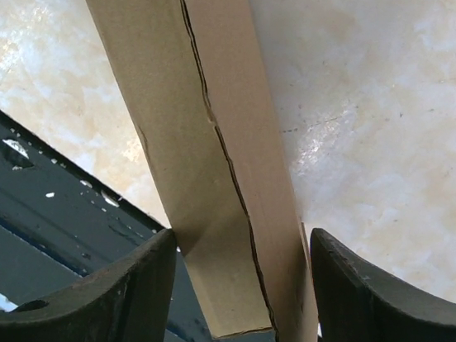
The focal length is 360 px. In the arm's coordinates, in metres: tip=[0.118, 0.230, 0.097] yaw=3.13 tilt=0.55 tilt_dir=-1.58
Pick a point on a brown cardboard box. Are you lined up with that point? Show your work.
Brown cardboard box: pixel (176, 30)
Spot straight below the gripper: (243, 234)
Error right in the image ≈ -0.021 m
Error up in the image ≈ 0.077 m
Image right, in the arm's axes = (cos(yaw), sin(yaw)) = (cos(3.13), sin(3.13)) = (-1.000, 0.012)
Image up, in the arm's axes = (-sin(yaw), cos(yaw)) = (-0.012, -1.000)
Move = error right × image right + error up × image up = -0.021 × (-1.000, 0.012) + 0.077 × (-0.012, -1.000) = (0.020, -0.077) m
Target = tip + move = (0.118, 0.230) + (0.020, -0.077) = (0.138, 0.153) m
Distance to move = √(0.020² + (-0.077)²) = 0.080 m
Lined up (within 0.02 m)? 0.080 ≥ 0.02, so no
